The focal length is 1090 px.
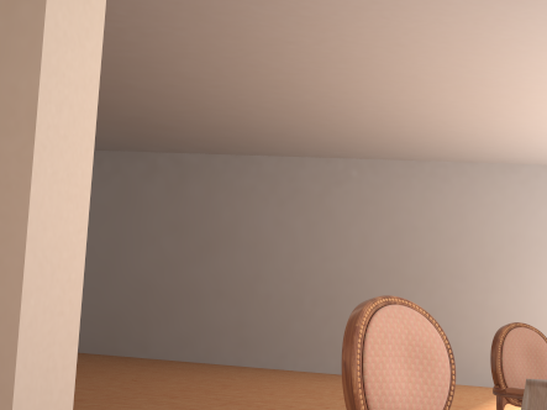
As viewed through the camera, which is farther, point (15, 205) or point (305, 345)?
point (305, 345)

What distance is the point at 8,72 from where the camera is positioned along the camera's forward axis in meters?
5.77

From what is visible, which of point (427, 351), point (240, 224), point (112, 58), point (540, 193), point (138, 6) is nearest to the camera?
point (427, 351)

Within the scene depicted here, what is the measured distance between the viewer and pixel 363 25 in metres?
11.5

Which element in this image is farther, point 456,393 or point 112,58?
point 456,393

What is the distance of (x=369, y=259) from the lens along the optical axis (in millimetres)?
20022

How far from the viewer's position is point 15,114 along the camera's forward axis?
18.8 feet

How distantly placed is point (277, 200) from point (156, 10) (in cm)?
936

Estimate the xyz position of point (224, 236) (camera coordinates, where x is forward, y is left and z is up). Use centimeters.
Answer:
(2092, 94, -61)

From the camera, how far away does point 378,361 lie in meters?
2.72

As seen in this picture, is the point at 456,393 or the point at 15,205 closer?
the point at 15,205

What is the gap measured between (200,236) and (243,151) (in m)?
1.88

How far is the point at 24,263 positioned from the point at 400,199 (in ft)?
48.7

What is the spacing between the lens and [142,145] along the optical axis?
20.8m

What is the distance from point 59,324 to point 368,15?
6.15 meters

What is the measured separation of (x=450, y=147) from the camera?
18.3 metres

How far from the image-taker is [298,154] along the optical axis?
67.1ft

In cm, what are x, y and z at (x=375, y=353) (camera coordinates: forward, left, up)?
(272, -26, -37)

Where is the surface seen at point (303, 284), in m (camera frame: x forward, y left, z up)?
(20.34, -0.55, -1.49)

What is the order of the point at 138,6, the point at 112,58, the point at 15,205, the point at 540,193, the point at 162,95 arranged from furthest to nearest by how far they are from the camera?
the point at 540,193
the point at 162,95
the point at 112,58
the point at 138,6
the point at 15,205

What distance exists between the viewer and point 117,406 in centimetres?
970

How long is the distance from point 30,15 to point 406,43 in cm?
693

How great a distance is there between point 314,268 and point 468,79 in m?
7.51
